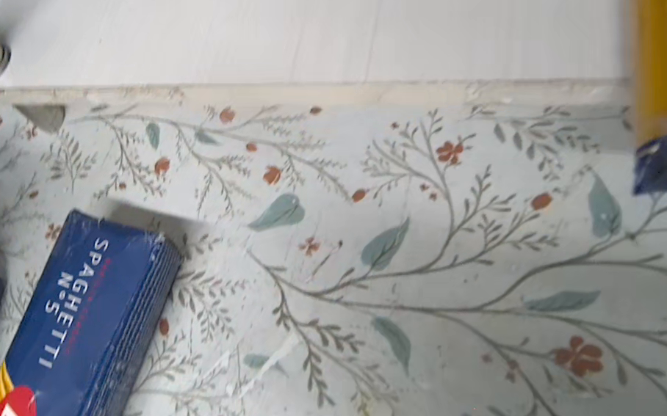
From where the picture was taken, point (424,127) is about 29.4 centimeters away.
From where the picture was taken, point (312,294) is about 26.3 centimeters away.
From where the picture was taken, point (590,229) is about 26.0 centimeters away.
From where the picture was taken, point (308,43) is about 24.7 centimeters away.
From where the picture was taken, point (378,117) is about 30.1 centimeters away.
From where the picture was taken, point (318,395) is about 24.2 centimeters away.
